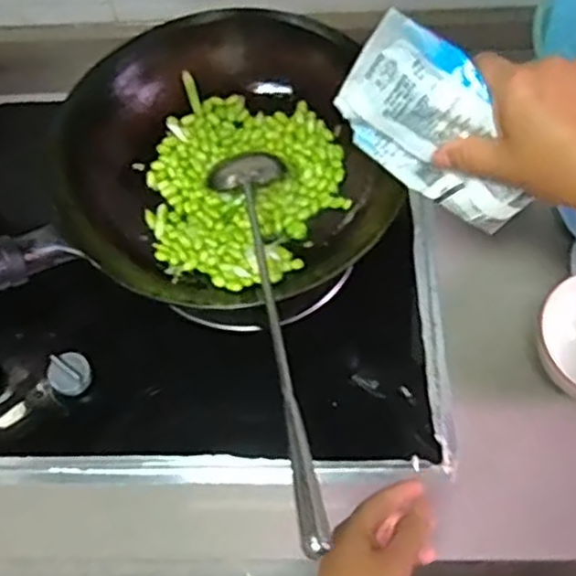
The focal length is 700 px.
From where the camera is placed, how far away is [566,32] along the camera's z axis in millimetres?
786

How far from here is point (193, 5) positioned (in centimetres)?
83.2

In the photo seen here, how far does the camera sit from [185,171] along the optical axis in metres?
0.699

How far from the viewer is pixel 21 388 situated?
997 mm

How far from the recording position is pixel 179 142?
711 millimetres

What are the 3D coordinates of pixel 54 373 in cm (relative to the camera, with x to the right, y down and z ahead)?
(-22.4, 8.2, 66.2)

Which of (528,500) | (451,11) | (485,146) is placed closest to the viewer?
(485,146)

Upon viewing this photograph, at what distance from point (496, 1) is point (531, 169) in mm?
452

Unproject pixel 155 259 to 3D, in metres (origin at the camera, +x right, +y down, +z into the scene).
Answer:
(-0.121, -0.025, 0.643)

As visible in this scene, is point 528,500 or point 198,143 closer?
point 528,500

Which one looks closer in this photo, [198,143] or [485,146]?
[485,146]

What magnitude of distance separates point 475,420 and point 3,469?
1.470 feet

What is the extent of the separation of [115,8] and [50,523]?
96.7 cm

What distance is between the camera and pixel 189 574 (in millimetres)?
1293

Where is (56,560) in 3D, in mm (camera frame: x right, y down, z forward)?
(-451, 531, 1320)

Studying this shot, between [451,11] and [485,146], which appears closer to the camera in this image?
[485,146]

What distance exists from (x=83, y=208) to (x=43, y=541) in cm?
97.7

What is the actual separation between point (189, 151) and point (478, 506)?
17.17 inches

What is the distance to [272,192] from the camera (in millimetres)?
682

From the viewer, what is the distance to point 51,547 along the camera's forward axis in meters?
1.325

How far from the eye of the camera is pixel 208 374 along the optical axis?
34.67 inches

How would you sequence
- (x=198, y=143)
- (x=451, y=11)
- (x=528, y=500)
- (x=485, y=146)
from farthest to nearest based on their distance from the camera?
1. (x=451, y=11)
2. (x=198, y=143)
3. (x=528, y=500)
4. (x=485, y=146)

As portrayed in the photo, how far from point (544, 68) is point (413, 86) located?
0.079 metres
